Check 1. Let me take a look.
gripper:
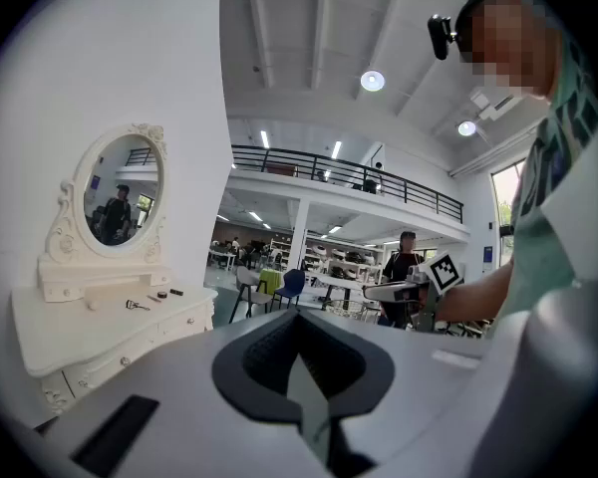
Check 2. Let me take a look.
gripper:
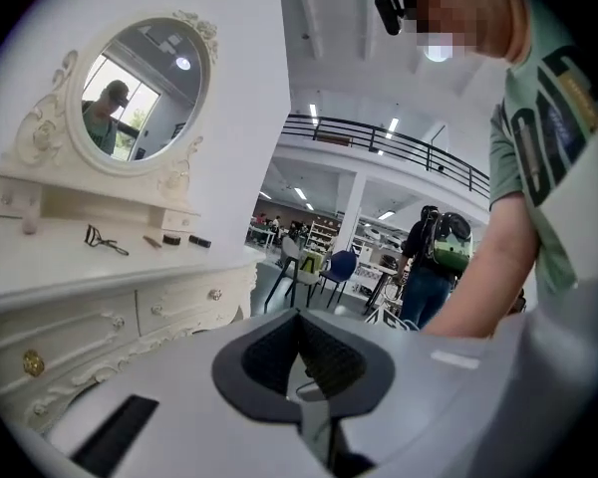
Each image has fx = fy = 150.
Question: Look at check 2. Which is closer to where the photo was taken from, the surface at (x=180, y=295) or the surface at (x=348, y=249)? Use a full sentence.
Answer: Of the surface at (x=180, y=295) and the surface at (x=348, y=249), the camera is closer to the surface at (x=180, y=295).

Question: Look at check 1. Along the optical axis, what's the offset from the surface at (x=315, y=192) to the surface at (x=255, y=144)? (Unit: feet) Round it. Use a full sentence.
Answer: The additional distance from the camera to the surface at (x=255, y=144), beyond the surface at (x=315, y=192), is 5 feet.

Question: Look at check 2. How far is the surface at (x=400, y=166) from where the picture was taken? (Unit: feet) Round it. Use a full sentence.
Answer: Along the camera's viewing axis, the surface at (x=400, y=166) is 8 feet out.

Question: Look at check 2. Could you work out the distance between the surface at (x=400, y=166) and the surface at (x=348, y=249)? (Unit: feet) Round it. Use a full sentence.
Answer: The estimated distance from the surface at (x=348, y=249) to the surface at (x=400, y=166) is 6 feet.

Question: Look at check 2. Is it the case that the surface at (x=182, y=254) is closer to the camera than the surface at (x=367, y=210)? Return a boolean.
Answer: true

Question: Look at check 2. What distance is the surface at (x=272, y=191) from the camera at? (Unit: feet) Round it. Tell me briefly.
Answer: The camera depth at the surface at (x=272, y=191) is 17 feet.

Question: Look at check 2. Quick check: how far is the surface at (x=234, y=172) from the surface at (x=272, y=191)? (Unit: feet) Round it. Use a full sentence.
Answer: The straight-line distance between the surface at (x=234, y=172) and the surface at (x=272, y=191) is 15 feet.

